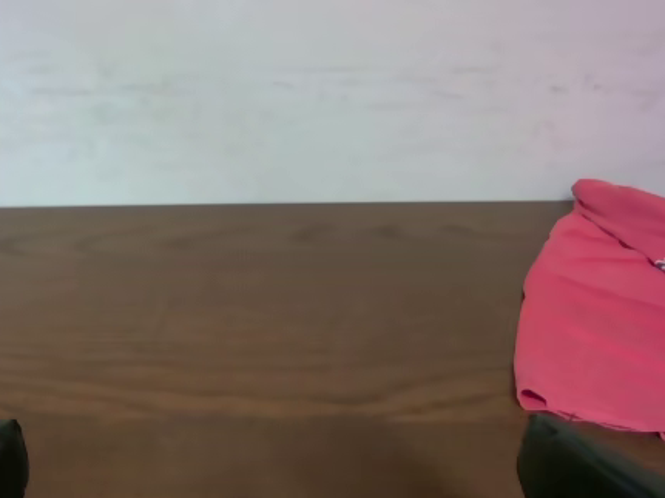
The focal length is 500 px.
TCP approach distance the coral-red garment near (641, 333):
0.238 metres
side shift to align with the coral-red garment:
right by 0.267 metres
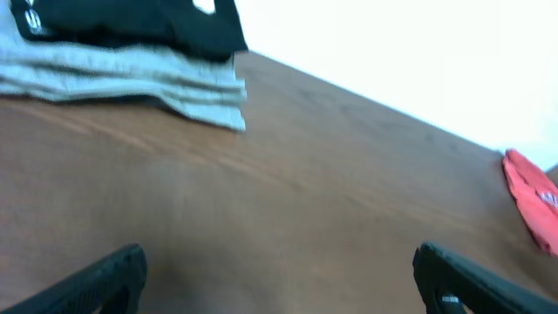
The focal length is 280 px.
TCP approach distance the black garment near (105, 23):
0.224 metres
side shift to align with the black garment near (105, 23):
left by 0.166 metres
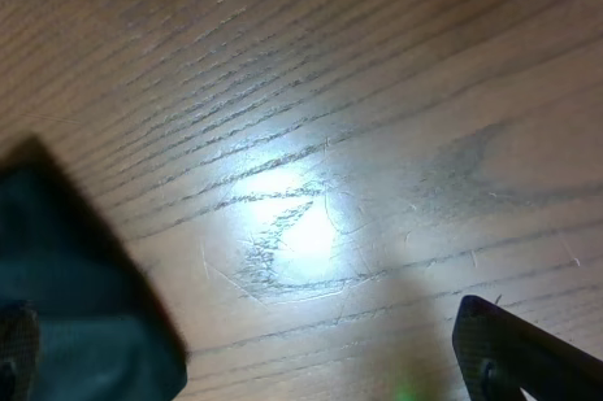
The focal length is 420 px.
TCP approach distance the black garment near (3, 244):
0.095 metres
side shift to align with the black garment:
left by 0.114 metres
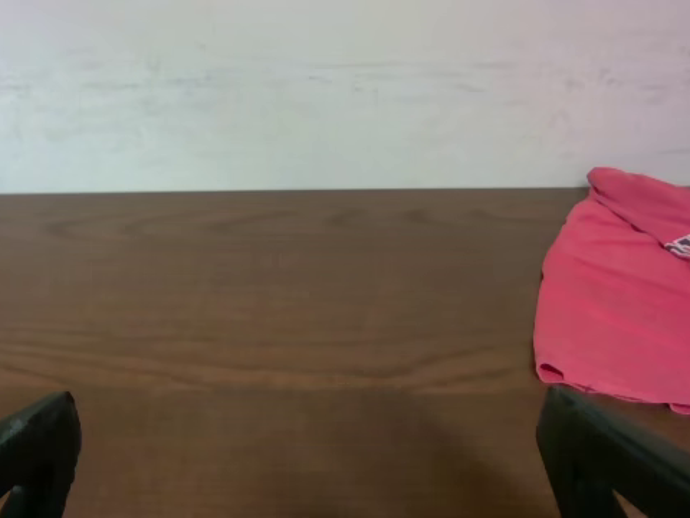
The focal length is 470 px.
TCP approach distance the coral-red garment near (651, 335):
0.213 metres
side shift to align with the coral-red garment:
right by 0.251 metres
